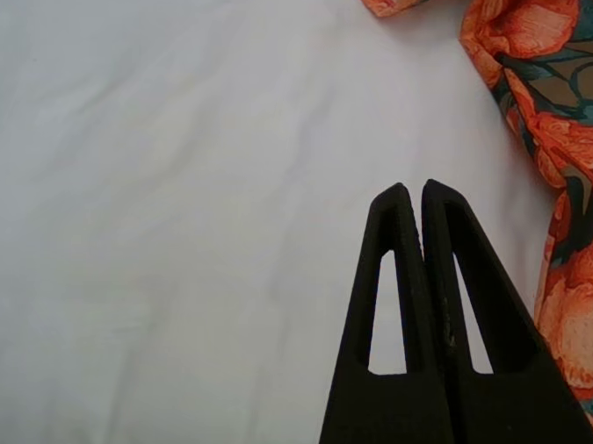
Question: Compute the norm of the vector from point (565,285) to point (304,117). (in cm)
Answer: I get 18.3 cm.

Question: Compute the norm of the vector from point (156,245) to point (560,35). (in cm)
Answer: I get 29.0 cm.

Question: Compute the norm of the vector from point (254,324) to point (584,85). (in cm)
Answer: I get 24.0 cm.

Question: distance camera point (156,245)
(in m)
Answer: Depth: 0.331 m.

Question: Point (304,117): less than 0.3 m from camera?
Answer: nope

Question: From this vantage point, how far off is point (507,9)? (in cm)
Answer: It's about 36.4 cm away.

